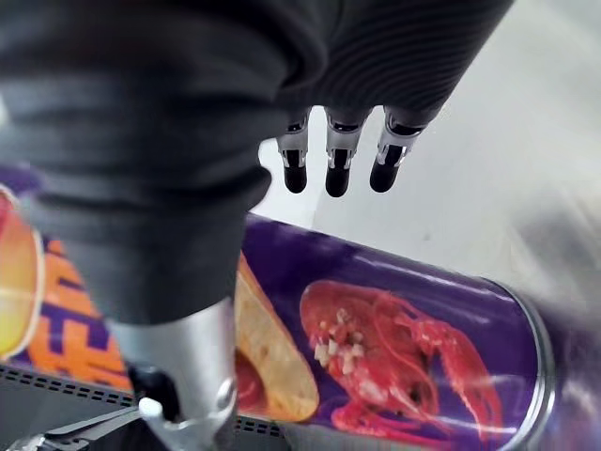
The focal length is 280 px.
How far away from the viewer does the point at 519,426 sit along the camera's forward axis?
103 millimetres

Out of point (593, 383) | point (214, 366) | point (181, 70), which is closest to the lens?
point (181, 70)

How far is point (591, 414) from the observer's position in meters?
0.096

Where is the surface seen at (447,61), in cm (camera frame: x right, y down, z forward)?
(3.8, -4.3, 6.9)

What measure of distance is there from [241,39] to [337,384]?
10.1 centimetres

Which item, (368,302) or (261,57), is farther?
(368,302)

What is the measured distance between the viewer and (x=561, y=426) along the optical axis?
10.1cm

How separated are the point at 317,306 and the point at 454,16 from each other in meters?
0.085

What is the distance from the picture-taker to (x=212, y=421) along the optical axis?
0.250ft

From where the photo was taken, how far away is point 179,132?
44 millimetres

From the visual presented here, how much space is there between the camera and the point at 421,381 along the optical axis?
0.101 m

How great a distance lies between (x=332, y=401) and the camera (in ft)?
0.325

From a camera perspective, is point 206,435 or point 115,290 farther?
point 206,435

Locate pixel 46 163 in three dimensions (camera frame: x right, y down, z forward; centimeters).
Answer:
(-4.0, -1.2, 4.5)

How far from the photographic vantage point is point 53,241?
84mm

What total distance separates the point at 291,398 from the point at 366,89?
100 mm

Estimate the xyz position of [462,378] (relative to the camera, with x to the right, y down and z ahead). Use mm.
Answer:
(62, 51, 103)

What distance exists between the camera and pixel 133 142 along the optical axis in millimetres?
43

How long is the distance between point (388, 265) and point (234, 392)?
0.231ft

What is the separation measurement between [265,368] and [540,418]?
0.105m

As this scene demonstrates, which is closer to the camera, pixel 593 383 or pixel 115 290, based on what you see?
pixel 115 290

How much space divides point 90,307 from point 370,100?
0.344 ft

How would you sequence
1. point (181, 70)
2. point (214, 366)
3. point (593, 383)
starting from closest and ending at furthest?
point (181, 70), point (214, 366), point (593, 383)
